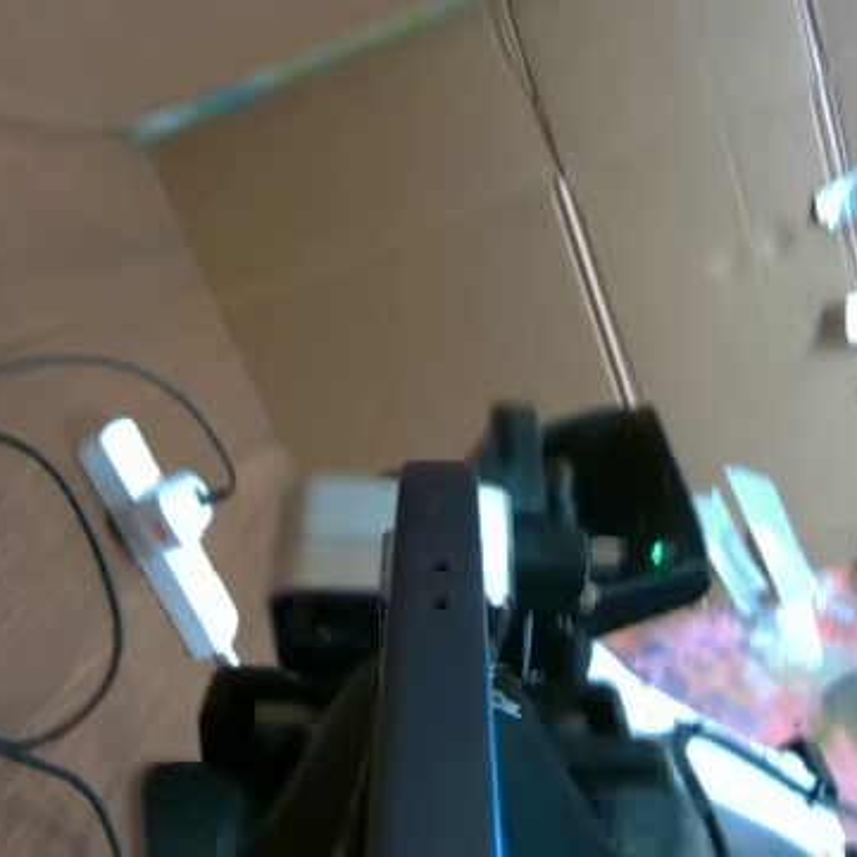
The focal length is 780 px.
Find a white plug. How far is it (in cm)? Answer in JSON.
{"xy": [155, 508], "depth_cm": 58.2}
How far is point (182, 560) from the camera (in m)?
0.624
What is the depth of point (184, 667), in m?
0.623
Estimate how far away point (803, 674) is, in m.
1.100
